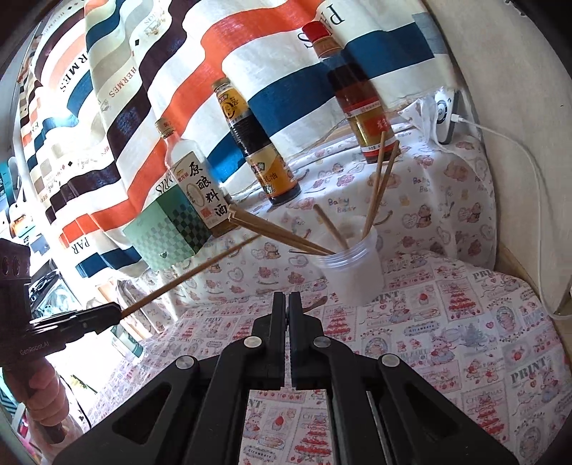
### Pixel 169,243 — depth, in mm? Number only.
395

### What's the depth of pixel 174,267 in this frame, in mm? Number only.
464

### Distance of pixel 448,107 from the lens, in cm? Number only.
21.2

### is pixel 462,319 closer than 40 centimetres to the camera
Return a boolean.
true

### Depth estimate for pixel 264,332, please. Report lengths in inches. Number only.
3.5

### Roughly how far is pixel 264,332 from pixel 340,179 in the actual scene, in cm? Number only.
28.3

